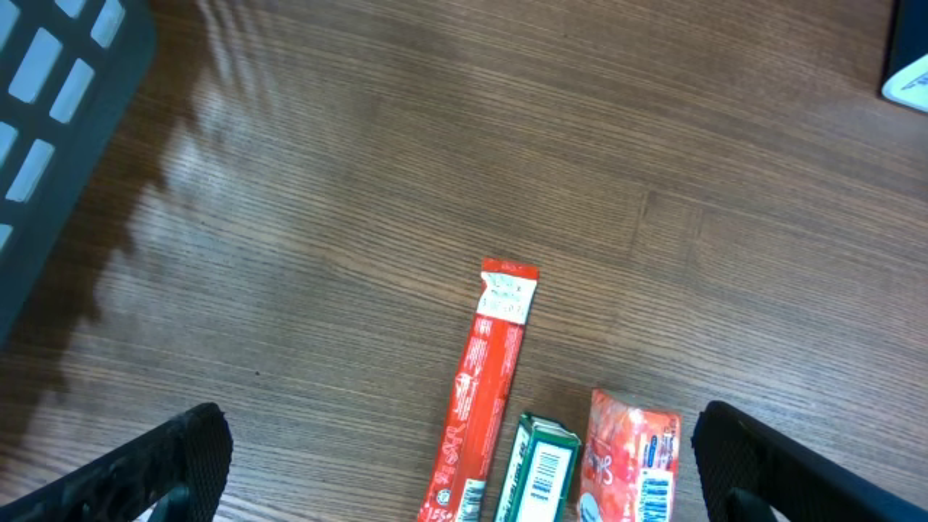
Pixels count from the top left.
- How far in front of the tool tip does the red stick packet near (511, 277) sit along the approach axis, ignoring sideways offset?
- Approx. 15.3 centimeters.
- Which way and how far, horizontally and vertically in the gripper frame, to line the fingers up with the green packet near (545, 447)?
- To center the green packet near (545, 447) on the tool axis, the gripper moves 3.9 centimeters right and 10.5 centimeters down.
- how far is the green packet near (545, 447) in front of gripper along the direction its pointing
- I'd say 9.2 centimeters.
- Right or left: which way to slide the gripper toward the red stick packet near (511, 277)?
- Right, as far as I can tell.
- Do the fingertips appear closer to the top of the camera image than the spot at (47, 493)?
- Yes.
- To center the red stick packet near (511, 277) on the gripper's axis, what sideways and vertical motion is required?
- Move the gripper 2.5 centimeters right and 4.7 centimeters down.
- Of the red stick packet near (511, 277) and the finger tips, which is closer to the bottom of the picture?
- The finger tips are closer to the bottom edge than the red stick packet near (511, 277).
